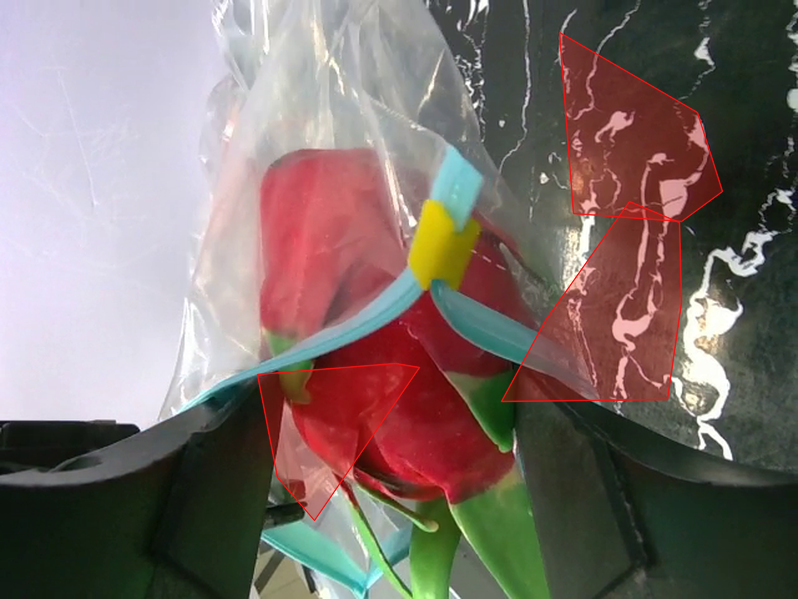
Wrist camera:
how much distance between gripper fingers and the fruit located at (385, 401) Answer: around 0.6 in
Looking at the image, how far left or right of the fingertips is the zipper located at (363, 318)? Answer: left 0.3 in
